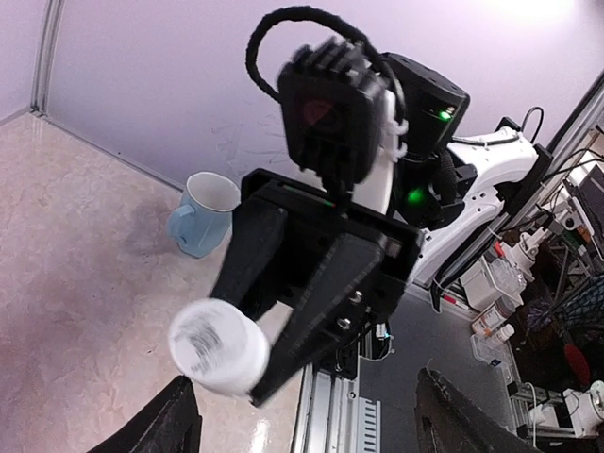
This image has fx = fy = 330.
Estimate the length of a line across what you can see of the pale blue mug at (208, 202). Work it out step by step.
True size ≈ 12.7 cm
Edge pixels: (185, 252), (222, 176)
Size in the image = √((222 − 185)² + (252 − 176)²) = 85 px
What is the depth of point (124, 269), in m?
0.41
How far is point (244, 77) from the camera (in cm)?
53.2
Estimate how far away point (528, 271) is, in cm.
110.6
